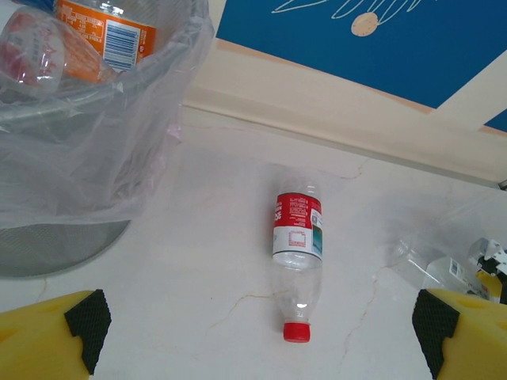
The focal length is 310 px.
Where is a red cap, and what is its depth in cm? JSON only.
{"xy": [296, 332], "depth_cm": 35.8}
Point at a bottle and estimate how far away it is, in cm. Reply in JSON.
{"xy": [296, 273], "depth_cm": 44.3}
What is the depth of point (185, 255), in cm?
39.9
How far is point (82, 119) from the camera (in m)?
0.137
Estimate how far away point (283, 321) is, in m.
0.400
